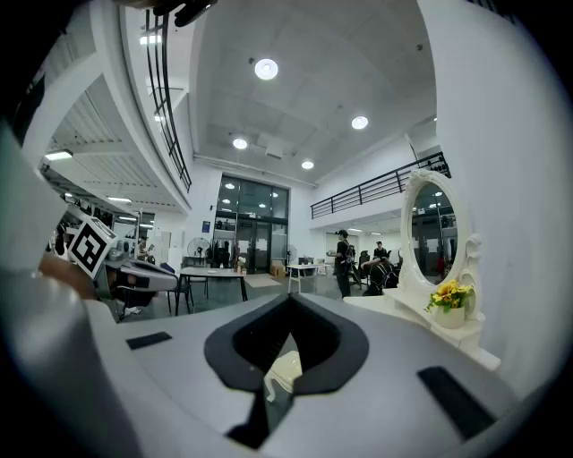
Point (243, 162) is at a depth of 5446 millimetres.
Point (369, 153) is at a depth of 4342 millimetres.
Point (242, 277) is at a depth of 2109 millimetres.
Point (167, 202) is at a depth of 3355 millimetres.
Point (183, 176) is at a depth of 3438 millimetres.
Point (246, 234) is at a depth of 5553 millimetres.
